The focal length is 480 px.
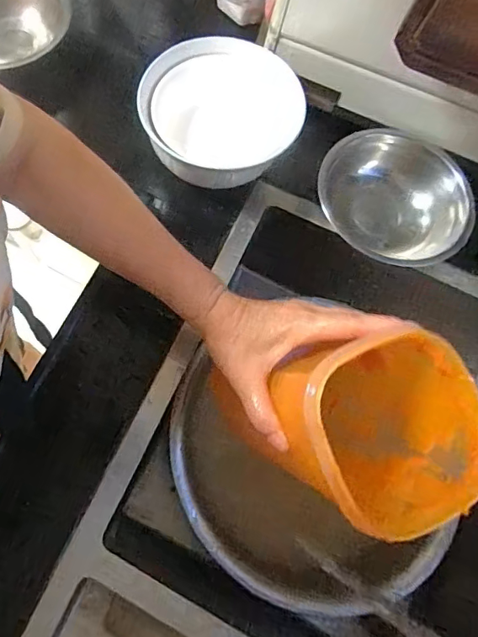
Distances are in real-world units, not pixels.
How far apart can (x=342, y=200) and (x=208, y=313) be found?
257 mm

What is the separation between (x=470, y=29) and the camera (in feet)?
1.269

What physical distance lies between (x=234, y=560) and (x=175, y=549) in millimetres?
98

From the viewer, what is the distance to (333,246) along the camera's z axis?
59.5cm

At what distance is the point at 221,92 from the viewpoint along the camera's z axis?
50.6cm

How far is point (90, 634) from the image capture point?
0.600 metres

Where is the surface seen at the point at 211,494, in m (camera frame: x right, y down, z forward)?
(-0.045, 0.219, 0.666)

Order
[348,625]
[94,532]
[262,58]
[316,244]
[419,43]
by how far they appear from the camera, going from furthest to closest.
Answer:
[348,625], [316,244], [262,58], [94,532], [419,43]

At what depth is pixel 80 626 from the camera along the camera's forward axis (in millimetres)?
600

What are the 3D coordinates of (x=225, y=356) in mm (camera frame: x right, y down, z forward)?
(-14, 24, 383)

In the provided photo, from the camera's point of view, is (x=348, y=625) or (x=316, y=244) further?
(x=348, y=625)

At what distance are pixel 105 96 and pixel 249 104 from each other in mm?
532

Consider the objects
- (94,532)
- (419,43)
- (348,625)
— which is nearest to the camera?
(419,43)

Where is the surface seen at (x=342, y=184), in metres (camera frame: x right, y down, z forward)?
(0.115, -0.162, 0.556)

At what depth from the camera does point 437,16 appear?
387 mm

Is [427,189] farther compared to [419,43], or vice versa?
[427,189]

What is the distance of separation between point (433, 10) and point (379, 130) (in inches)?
6.77

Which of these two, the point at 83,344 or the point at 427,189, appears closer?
the point at 83,344

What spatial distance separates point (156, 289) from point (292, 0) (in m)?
0.366

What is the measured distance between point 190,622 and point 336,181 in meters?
0.456

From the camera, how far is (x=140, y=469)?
0.659 m

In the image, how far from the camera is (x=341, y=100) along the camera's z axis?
1.817 ft

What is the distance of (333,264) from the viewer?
24.13 inches
